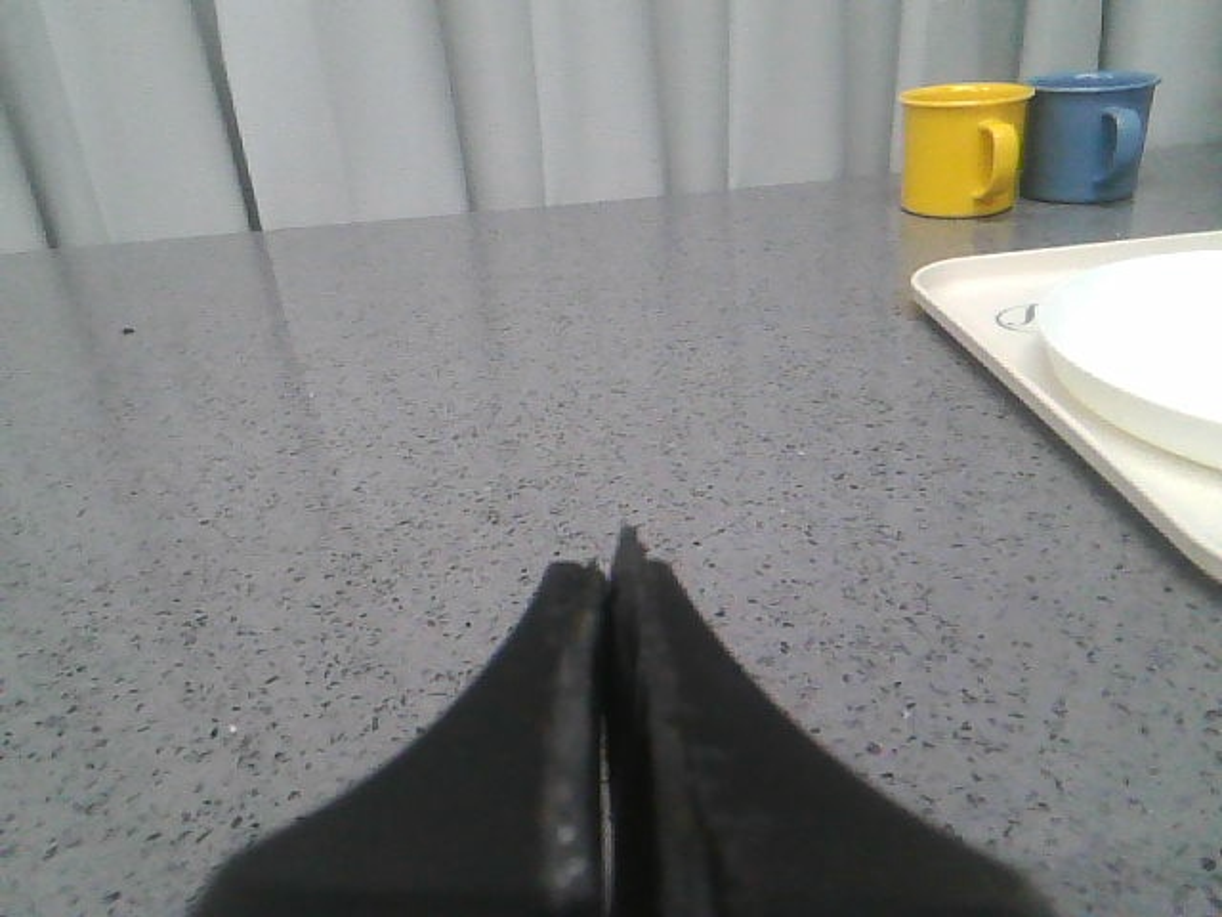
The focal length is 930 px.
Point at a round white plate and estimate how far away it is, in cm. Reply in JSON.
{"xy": [1131, 329], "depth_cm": 38.5}
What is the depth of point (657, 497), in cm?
30.2
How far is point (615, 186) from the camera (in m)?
0.691
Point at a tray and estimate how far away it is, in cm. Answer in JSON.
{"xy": [982, 297], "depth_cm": 44.3}
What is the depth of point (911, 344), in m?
0.401
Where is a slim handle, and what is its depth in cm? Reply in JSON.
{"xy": [1003, 138], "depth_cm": 53.5}
